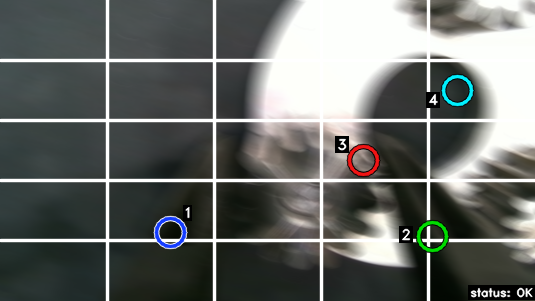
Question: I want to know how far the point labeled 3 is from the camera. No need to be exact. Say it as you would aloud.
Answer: One hundred millimetres.

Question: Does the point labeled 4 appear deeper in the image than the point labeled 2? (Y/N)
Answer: Y.

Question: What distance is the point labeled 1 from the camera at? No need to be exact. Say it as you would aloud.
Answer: Eighty-two millimetres.

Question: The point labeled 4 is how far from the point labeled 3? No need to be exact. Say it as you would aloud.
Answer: Sixty-three millimetres.

